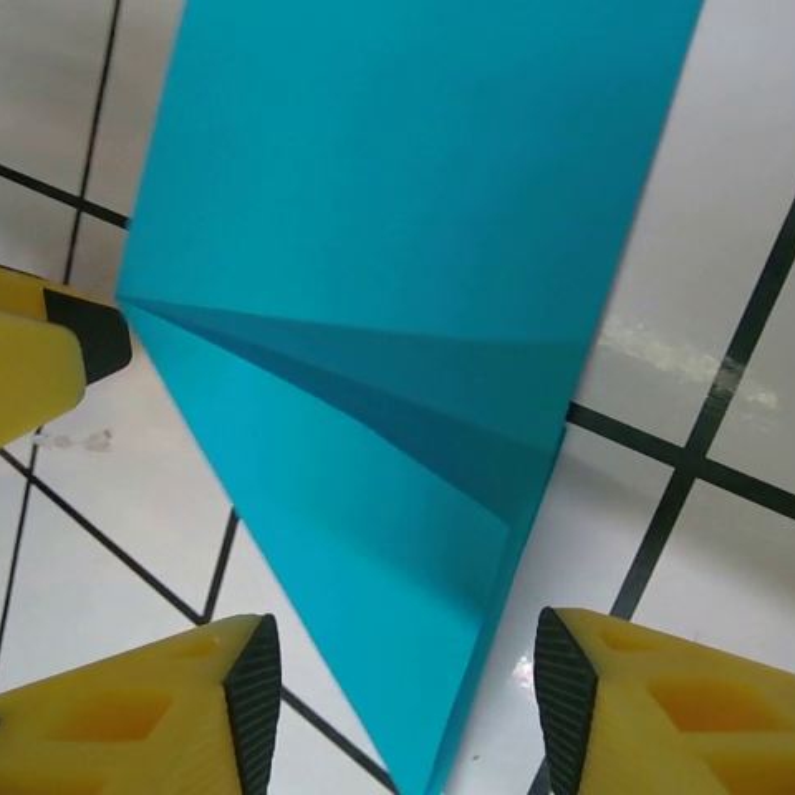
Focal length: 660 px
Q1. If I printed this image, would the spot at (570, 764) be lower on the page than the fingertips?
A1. yes

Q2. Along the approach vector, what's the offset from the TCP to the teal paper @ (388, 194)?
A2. 8.6 centimetres

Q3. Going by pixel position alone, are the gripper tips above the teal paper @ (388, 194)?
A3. no

